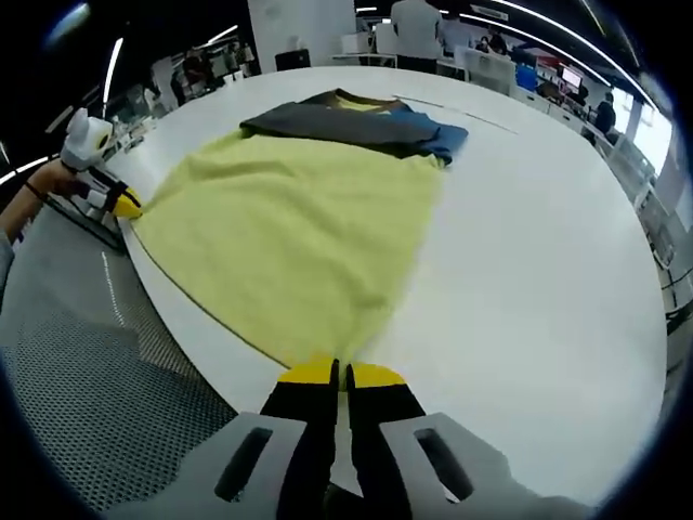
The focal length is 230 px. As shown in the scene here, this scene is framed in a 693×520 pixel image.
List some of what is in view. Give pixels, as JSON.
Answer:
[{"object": "table", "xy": [541, 249]}]

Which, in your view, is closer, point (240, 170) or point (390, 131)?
point (240, 170)

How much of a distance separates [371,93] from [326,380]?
1.906 feet

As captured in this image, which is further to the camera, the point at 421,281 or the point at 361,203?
the point at 361,203

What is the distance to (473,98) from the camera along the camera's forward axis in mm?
462

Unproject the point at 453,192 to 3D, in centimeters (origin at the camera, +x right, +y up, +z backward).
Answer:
(10.8, 6.7, -20.0)

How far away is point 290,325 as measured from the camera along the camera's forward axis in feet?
0.44

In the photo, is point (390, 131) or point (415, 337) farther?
point (390, 131)

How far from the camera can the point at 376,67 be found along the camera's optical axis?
785 mm

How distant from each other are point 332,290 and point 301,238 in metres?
0.05

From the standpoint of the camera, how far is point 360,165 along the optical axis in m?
0.23

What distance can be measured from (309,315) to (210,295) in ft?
0.26

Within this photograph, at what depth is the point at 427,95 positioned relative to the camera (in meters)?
0.43

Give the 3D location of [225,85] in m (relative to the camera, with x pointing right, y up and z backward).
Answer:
(-0.829, 1.240, -1.101)

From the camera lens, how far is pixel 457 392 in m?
0.10

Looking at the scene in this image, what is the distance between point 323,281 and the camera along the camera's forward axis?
0.494 feet

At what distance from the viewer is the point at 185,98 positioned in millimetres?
3052

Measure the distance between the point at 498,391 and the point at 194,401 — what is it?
19.2 cm
